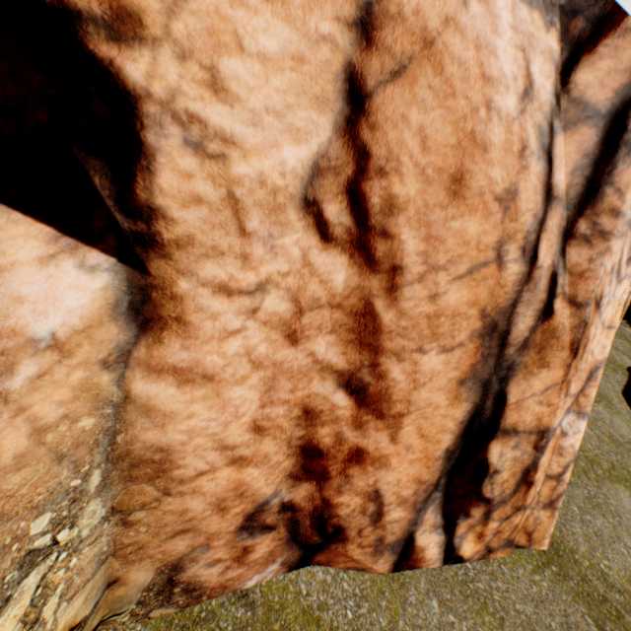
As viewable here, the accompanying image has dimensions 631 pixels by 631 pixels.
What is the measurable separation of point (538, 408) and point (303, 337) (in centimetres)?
392

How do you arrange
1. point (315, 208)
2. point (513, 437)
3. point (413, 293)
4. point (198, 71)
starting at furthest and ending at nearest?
point (513, 437) > point (413, 293) > point (315, 208) > point (198, 71)

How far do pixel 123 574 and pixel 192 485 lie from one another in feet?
3.66

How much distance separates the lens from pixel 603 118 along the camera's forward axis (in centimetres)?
370

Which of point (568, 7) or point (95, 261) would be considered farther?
point (568, 7)

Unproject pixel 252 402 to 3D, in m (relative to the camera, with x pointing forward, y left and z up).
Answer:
(2.91, 0.58, -0.80)

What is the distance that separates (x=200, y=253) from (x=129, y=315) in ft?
2.04

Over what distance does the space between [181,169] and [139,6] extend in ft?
2.68

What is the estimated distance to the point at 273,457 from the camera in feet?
10.7

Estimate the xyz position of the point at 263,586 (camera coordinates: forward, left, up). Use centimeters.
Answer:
(391, 64, -335)

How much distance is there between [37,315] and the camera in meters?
1.71

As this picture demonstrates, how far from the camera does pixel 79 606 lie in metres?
2.64

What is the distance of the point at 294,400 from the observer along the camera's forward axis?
3162 mm

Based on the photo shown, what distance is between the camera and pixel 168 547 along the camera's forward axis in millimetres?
3115

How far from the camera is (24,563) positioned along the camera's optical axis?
6.25 feet

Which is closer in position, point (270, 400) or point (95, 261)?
point (95, 261)

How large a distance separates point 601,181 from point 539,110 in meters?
1.36

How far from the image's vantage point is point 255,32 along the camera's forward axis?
2018 millimetres

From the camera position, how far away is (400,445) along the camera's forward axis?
3.90 meters

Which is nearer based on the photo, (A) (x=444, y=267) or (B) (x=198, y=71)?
(B) (x=198, y=71)

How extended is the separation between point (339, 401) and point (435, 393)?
126 centimetres

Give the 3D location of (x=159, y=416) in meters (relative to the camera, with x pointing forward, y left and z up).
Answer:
(2.55, 1.26, -0.82)

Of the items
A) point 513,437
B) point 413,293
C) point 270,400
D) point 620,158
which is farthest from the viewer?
point 513,437
